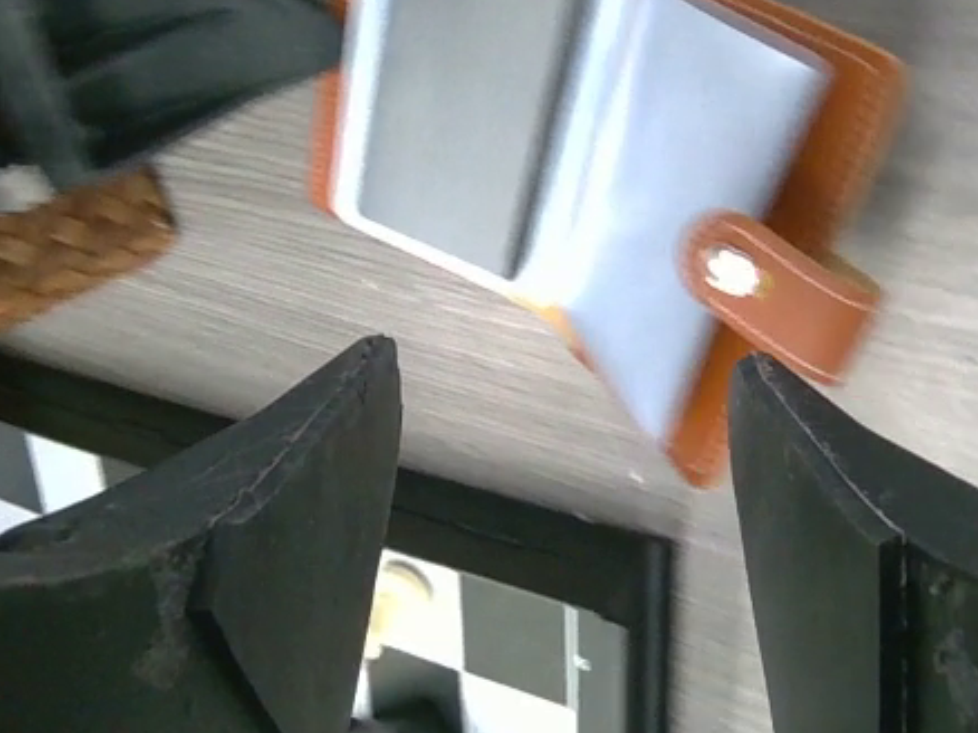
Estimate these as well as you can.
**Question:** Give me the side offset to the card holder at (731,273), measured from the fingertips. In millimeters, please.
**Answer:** right: 33 millimetres

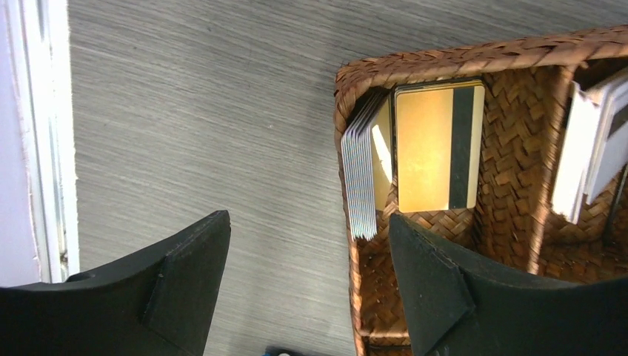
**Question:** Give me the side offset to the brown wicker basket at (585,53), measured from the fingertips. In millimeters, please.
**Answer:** right: 109 millimetres

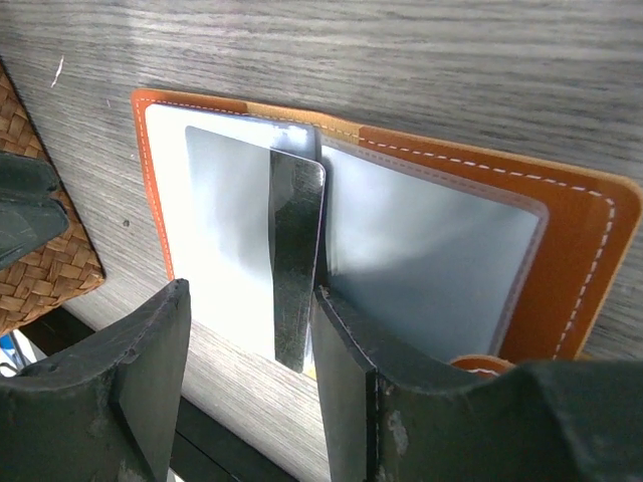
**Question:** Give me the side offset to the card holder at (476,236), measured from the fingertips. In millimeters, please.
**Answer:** right: 55 millimetres

